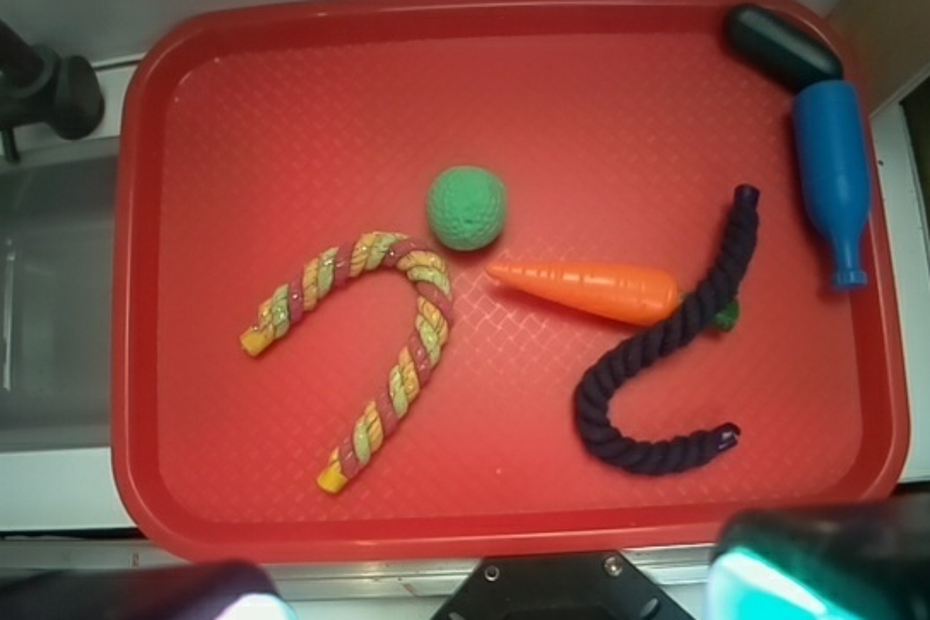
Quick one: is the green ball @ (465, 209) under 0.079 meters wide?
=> Yes
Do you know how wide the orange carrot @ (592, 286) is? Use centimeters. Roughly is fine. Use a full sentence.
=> In reality, the orange carrot @ (592, 286) is 2 centimeters wide.
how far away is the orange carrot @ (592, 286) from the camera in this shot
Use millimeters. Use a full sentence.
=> Looking through the camera, the orange carrot @ (592, 286) is about 269 millimeters away.
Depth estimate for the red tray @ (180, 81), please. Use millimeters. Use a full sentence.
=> The distance from the camera to the red tray @ (180, 81) is 291 millimeters.
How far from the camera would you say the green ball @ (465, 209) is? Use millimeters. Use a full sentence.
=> The green ball @ (465, 209) appears at a camera distance of 268 millimeters.
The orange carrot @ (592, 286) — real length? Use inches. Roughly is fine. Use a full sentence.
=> Based on the photo, the length of the orange carrot @ (592, 286) is estimated at 3 inches.
